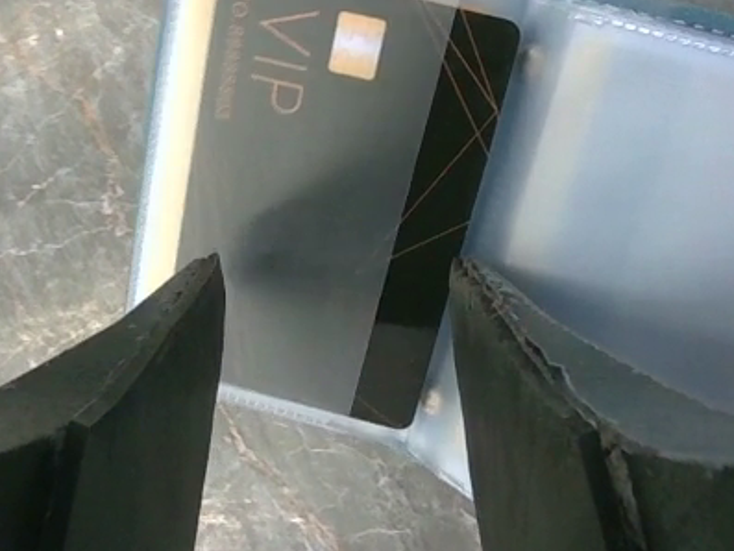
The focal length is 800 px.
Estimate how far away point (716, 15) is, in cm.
13.1
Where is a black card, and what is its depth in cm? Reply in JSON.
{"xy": [355, 71], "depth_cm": 14.7}
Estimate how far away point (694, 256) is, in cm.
13.5
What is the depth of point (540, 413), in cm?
8.1
